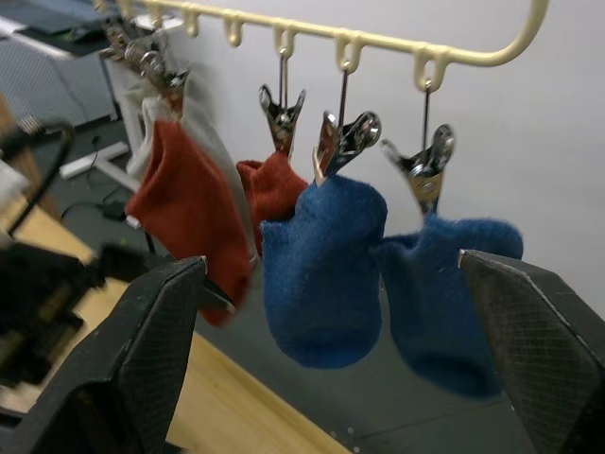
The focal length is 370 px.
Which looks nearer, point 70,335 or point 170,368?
point 170,368

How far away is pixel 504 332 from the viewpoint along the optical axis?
8.6 cm

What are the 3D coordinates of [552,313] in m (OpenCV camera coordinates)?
(0.048, 0.017, 0.069)

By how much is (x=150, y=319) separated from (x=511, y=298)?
0.253 feet

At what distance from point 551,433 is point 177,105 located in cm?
29.6

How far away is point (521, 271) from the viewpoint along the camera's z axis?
8.1cm

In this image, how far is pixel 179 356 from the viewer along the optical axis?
0.273 ft

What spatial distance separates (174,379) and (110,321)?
0.021 metres

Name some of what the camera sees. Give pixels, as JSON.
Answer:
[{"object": "red sock", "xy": [189, 212]}]

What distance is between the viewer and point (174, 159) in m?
0.285

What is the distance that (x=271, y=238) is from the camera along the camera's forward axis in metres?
0.244

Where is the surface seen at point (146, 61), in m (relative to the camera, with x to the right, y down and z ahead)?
(-0.108, -0.115, 0.254)

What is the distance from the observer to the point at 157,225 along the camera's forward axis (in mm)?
302

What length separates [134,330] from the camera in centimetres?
6.6

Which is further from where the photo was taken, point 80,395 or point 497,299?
point 497,299

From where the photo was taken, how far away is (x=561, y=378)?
66mm

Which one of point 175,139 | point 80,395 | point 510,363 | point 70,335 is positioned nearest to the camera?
point 80,395

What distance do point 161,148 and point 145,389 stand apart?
0.245 metres
